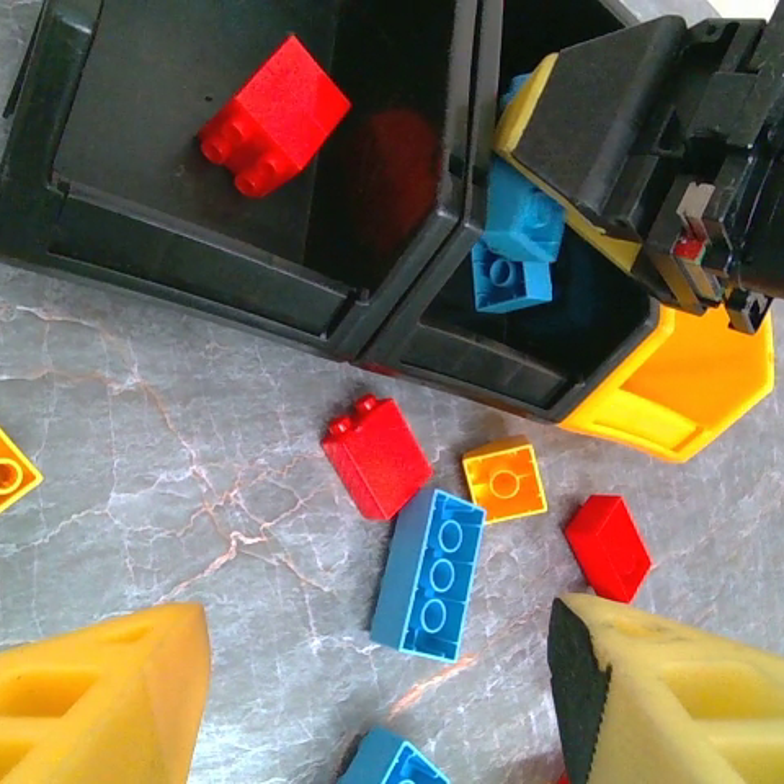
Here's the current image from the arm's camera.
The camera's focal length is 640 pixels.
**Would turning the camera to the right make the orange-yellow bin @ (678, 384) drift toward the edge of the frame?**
No

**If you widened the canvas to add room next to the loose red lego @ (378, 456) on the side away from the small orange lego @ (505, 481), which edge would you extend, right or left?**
Left

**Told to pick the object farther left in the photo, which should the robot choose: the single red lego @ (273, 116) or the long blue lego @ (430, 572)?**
The single red lego

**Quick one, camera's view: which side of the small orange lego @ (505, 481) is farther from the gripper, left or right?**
Right

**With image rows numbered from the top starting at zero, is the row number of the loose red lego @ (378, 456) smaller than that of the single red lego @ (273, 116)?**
No

